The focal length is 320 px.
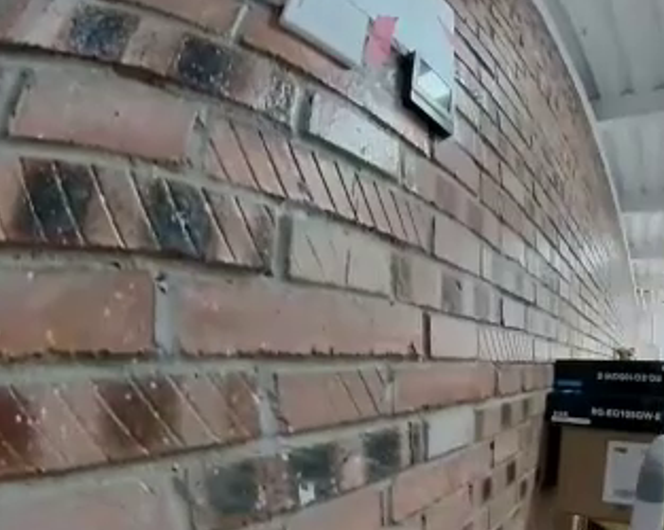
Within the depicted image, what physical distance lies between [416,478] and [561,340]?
0.639 m

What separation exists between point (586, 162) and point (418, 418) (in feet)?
4.906

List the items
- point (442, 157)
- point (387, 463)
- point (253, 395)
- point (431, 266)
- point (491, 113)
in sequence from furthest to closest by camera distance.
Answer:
point (491, 113)
point (442, 157)
point (431, 266)
point (387, 463)
point (253, 395)

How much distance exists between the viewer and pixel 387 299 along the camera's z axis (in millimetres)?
310

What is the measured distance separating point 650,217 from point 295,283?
4197 millimetres

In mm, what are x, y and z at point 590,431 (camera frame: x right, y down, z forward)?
(546, 326, 471)

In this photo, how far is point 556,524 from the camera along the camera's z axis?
0.579 metres

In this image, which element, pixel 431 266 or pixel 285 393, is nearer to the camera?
pixel 285 393

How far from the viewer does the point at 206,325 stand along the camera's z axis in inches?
8.26

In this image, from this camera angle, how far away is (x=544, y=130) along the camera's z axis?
30.02 inches

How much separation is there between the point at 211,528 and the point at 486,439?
1.292 feet

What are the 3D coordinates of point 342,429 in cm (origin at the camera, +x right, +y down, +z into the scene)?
(0.3, 13.5, 24.9)

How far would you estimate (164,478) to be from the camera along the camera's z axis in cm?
16.8

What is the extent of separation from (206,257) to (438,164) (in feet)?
0.984

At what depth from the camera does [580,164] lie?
1.070 m

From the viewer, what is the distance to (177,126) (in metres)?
0.224

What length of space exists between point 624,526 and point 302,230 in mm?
841

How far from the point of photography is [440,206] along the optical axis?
1.285 feet

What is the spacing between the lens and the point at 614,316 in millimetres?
1539

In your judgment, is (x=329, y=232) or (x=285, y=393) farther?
(x=329, y=232)

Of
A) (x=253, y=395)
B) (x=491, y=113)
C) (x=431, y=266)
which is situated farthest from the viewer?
(x=491, y=113)

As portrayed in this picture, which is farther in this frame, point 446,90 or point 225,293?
point 446,90

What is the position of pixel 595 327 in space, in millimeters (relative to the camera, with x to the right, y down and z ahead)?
(1074, 188, 1038)
